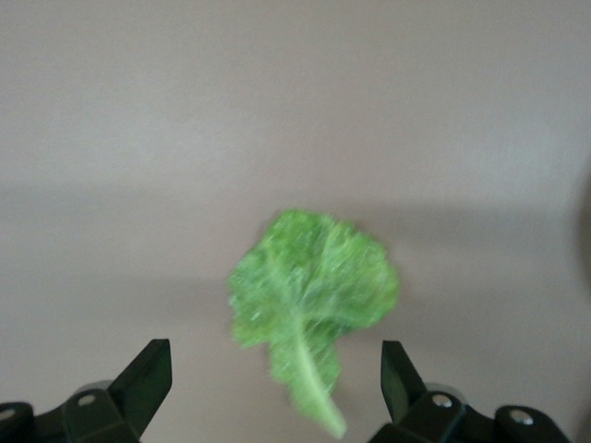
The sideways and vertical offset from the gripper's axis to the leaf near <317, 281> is 24 millimeters right and 10 millimeters up.
